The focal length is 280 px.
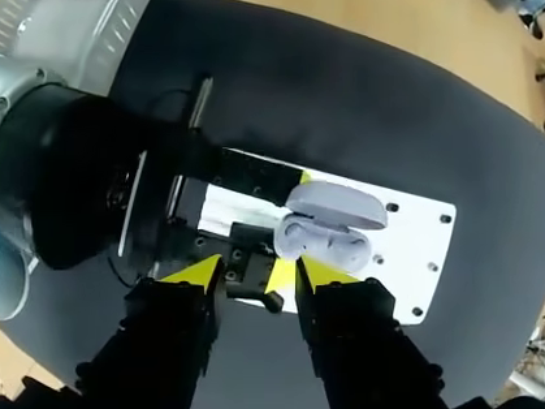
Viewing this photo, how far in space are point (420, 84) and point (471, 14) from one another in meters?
1.535

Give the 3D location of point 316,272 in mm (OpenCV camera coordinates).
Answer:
(16, 25, 99)

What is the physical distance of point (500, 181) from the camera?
0.988 ft

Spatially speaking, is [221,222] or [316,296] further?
[221,222]

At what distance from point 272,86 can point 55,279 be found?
0.392 metres

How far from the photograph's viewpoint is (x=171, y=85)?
28.3 centimetres

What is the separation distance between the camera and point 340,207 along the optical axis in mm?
114

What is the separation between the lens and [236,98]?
0.939 feet

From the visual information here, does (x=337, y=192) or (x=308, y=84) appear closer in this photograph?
(x=337, y=192)

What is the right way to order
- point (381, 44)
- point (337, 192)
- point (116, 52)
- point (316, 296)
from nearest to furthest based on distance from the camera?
point (316, 296)
point (337, 192)
point (116, 52)
point (381, 44)

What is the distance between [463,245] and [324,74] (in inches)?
11.35

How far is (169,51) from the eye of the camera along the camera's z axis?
280 millimetres

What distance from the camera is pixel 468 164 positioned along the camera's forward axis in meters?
0.298

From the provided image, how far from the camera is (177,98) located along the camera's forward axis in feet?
0.932

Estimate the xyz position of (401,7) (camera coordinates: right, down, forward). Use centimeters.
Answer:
(66.2, -95.5, 100.3)

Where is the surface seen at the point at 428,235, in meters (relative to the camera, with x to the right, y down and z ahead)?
(0.187, 0.043, 0.294)

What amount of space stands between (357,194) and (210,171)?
0.236 ft

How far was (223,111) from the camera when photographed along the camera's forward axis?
28.7 centimetres

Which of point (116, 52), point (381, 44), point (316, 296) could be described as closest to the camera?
point (316, 296)

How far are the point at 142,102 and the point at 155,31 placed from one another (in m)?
0.098

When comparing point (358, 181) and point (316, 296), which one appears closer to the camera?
point (316, 296)

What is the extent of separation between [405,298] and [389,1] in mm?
1374

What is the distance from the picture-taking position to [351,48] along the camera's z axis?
286 millimetres
